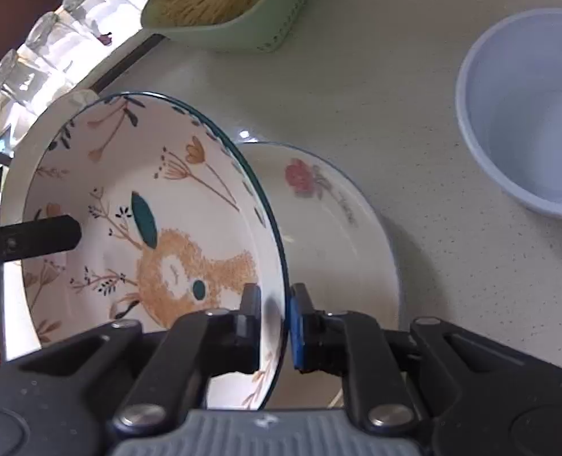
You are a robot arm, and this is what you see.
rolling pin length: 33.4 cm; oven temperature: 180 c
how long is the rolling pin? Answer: 33.4 cm
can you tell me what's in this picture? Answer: a black gripper is holding a patterned plate with a dark green rim over a pale speckled counter, with another plate behind it, a pale blue bowl to the right and a green container at the top.
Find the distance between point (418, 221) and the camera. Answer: 23.2 cm
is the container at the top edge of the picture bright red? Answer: no, the container at the top edge is light green.
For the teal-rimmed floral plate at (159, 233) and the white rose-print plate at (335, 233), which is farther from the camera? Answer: the white rose-print plate
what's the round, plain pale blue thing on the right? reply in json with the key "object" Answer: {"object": "bowl"}
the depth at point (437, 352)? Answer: 7.6 cm
